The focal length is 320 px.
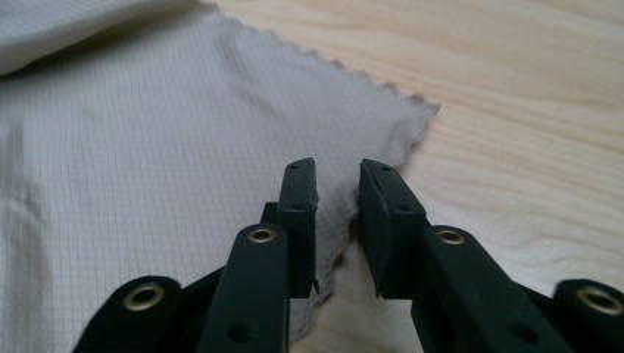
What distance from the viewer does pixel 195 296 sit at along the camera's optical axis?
0.205ft

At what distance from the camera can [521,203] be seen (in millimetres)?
113

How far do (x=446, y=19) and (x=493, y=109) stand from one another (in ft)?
0.196

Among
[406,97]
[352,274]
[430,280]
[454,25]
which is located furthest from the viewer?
[454,25]

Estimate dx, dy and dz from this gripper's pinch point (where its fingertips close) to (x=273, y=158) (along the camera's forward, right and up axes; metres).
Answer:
(0.001, -0.022, 0.013)

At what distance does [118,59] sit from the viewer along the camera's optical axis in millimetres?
158

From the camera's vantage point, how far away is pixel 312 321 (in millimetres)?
99

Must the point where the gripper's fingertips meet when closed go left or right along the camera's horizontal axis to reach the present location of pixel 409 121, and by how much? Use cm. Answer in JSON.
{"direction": "right", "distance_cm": 3.2}

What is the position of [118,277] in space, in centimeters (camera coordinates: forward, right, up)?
(10.9, -6.6, -3.5)

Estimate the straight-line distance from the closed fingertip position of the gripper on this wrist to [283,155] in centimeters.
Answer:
2.4

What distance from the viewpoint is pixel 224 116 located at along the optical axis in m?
0.139

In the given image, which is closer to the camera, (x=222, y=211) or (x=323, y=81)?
(x=222, y=211)

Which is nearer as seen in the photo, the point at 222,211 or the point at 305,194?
the point at 305,194

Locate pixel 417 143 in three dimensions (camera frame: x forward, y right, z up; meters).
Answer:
(0.127, 0.042, 0.013)

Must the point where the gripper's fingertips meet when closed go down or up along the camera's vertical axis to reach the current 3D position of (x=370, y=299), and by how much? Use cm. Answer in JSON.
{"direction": "down", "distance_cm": 3.2}

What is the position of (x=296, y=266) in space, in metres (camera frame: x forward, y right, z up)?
(0.076, -0.004, -0.021)

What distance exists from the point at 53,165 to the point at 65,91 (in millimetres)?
41

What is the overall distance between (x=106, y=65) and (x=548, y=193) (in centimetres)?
20.1

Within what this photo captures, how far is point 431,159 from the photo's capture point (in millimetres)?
124

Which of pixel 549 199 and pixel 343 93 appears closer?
pixel 549 199

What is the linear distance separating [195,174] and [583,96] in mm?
165

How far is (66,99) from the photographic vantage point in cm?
14.9

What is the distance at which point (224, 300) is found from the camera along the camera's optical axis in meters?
0.052

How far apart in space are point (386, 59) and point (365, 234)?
96 millimetres

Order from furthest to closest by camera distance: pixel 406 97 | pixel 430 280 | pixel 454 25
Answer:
pixel 454 25
pixel 406 97
pixel 430 280

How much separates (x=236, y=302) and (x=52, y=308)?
92mm

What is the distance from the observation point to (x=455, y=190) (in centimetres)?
11.7
